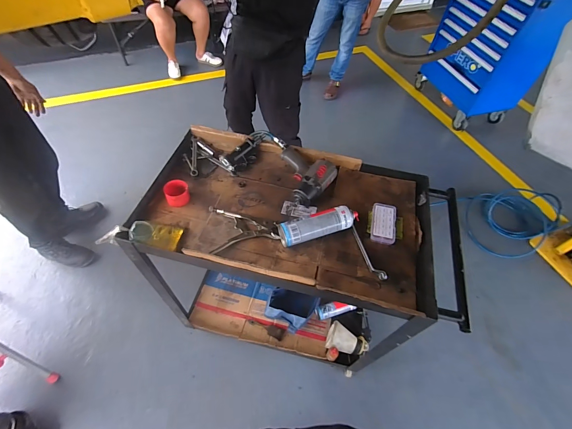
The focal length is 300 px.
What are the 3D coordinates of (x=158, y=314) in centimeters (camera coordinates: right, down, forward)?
(-62.8, 49.1, 146.5)

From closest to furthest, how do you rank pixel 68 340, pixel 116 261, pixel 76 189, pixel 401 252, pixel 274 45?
pixel 401 252 < pixel 274 45 < pixel 68 340 < pixel 116 261 < pixel 76 189

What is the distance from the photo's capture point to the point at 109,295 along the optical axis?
1534 mm

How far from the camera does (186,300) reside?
1457mm

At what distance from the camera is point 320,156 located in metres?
0.951

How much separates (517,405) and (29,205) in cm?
254.0

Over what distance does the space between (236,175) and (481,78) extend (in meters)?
2.161

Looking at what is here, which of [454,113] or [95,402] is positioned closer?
[95,402]

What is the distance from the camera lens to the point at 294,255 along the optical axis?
78.7 centimetres

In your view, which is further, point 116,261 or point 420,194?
point 116,261

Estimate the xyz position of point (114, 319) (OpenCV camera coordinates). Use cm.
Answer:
(-85.4, 52.4, 147.5)

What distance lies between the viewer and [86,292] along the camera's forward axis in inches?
60.78

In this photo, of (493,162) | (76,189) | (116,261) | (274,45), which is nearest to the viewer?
(274,45)

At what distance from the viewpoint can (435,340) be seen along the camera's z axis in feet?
4.980

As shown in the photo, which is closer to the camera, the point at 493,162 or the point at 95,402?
the point at 95,402

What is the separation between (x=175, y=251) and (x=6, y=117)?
1.006m

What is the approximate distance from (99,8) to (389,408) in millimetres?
1709

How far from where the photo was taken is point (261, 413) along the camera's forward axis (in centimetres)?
132.2

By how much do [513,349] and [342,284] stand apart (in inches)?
52.20

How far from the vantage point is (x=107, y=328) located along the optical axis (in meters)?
1.458

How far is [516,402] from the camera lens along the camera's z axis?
1.462m

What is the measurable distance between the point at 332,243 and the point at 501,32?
210.0 centimetres

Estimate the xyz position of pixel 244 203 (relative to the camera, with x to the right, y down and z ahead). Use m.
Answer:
(-0.124, -0.031, 0.886)
